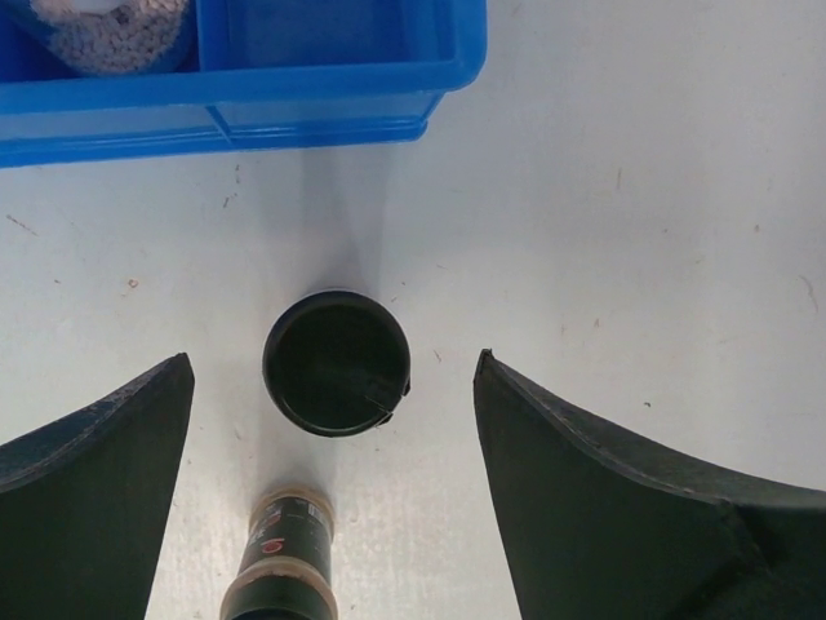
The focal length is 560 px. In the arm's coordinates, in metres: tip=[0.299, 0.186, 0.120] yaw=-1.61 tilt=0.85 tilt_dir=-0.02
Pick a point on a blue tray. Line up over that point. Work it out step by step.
Blue tray: pixel (307, 71)
Spot straight below the gripper: (332, 371)
Offset right in the image ≈ -0.007 m
Offset up in the image ≈ 0.088 m
Image right, in the arm's axes = (cos(yaw), sin(yaw)) = (cos(-1.61), sin(-1.61)) = (-0.039, -0.999)
Image up, in the arm's axes = (-sin(yaw), cos(yaw)) = (0.999, -0.039)
Move = offset right × image right + offset up × image up = -0.007 × (-0.039, -0.999) + 0.088 × (0.999, -0.039) = (0.088, 0.004) m
Goal = tip + move = (0.299, 0.186) + (0.088, 0.004) = (0.387, 0.190) m
Distance to move = √(0.088² + 0.004²) = 0.088 m
Lined up before moving (within 0.02 m)? 0.088 ≥ 0.02, so no
